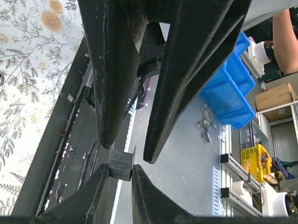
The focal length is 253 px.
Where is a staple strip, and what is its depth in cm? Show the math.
Position in the image: (120, 163)
Endpoints: (108, 163), (131, 167)
Span in pixels = sqrt((131 - 108)^2 + (167 - 163)^2) = 23 px
Actual span ≈ 1.3 cm
Distance = focal length * actual span / span in pixels = 253 * 1.3 / 23 = 14.3 cm
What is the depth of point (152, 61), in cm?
42.1
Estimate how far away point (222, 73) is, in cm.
69.4
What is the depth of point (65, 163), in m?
0.39
